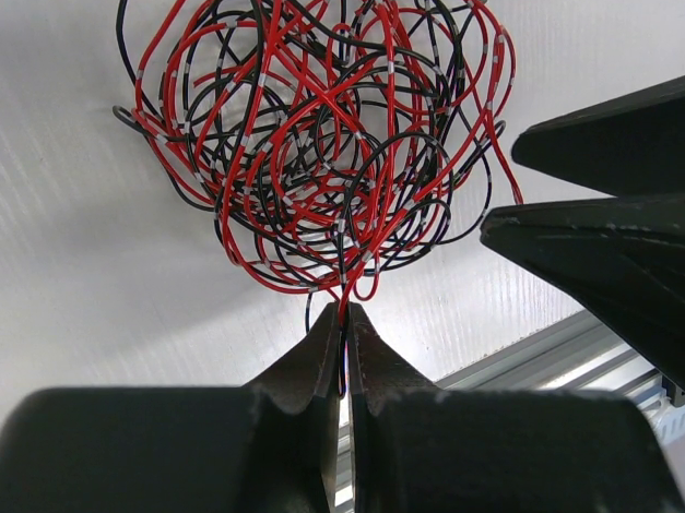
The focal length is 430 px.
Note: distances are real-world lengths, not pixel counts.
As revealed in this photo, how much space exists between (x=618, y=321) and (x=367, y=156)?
89 millimetres

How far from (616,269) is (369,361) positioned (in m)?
0.059

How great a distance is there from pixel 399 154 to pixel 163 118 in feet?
0.297

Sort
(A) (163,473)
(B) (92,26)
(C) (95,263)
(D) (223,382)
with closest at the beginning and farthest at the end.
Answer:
(A) (163,473), (B) (92,26), (C) (95,263), (D) (223,382)

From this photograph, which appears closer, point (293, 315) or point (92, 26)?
point (92, 26)

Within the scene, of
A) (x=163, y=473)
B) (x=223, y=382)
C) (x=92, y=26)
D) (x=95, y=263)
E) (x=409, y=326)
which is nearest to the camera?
(x=163, y=473)

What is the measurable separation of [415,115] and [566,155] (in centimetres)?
6.1

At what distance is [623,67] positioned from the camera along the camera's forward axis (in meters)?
0.209

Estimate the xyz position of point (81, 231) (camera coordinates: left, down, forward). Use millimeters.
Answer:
(93, -9, 149)

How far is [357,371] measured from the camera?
84mm

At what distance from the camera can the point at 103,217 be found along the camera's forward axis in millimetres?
150

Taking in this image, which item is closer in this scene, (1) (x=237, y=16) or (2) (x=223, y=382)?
(1) (x=237, y=16)

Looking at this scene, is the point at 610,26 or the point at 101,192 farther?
the point at 610,26

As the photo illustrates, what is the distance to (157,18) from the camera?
0.450 ft

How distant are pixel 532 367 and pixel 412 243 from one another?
136 millimetres

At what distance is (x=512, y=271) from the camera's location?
0.226 metres

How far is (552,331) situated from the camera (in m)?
0.253

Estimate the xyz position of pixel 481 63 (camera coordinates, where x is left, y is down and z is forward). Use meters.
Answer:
(-0.057, -0.079, 0.174)

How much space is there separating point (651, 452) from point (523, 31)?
20.1 cm

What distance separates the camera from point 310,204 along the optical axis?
163 mm

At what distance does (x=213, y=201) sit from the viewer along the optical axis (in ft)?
0.496

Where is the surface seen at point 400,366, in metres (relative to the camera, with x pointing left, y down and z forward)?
(-0.012, 0.023, 0.087)

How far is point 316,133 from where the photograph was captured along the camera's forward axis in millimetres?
152
